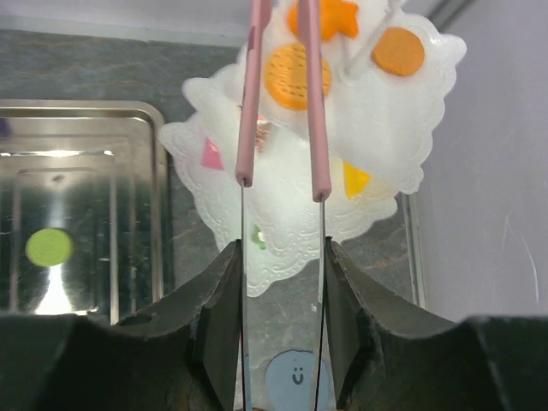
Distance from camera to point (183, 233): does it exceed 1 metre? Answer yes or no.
no
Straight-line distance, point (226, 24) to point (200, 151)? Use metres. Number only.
0.195
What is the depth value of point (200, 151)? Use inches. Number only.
19.2
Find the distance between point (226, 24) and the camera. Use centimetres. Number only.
53.0
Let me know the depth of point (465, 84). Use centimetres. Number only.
47.8
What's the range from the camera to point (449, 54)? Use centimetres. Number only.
28.5
